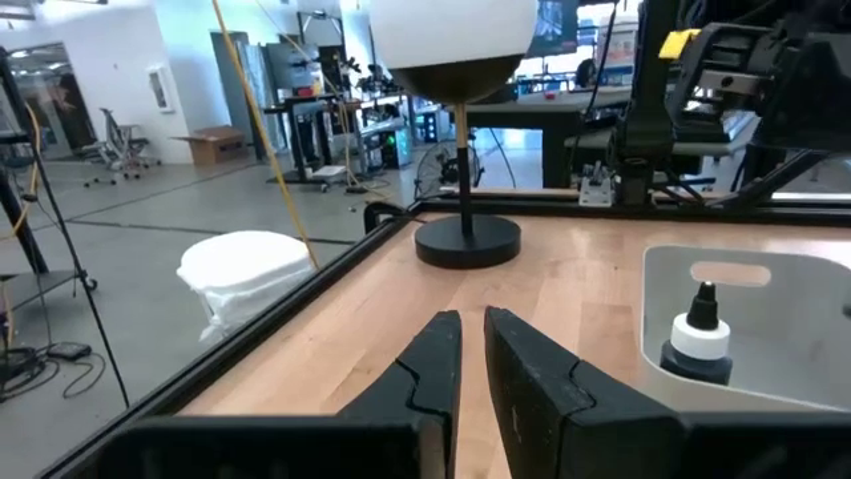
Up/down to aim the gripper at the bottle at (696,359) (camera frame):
Down
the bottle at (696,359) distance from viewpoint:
244 millimetres
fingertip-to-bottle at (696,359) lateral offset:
Right by 143 millimetres
